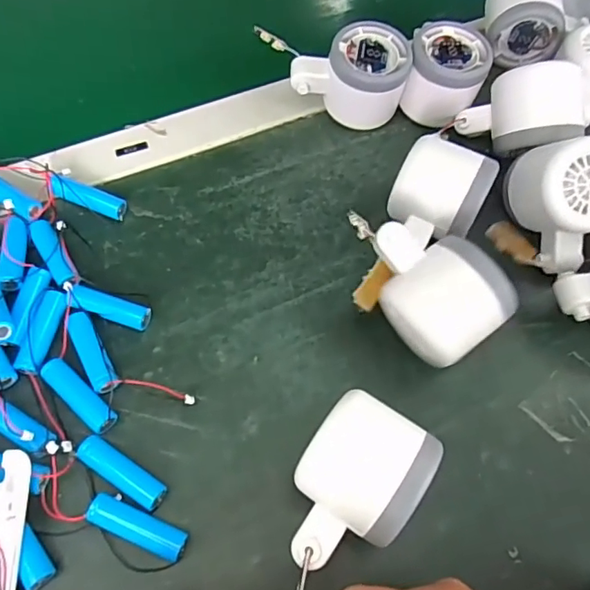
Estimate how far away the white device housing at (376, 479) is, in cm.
26.2
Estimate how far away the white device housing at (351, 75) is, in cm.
39.9
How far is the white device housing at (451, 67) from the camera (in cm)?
40.3
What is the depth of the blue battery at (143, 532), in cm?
26.6
